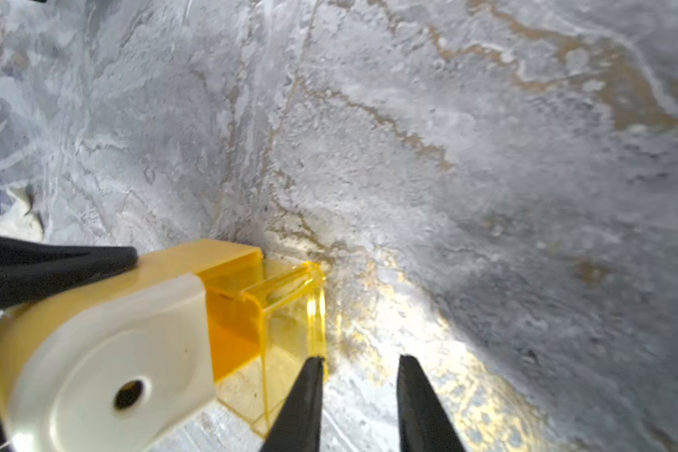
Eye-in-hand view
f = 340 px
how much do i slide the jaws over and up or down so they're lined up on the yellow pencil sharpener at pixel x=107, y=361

Left by 7.4 cm, then up by 0.1 cm

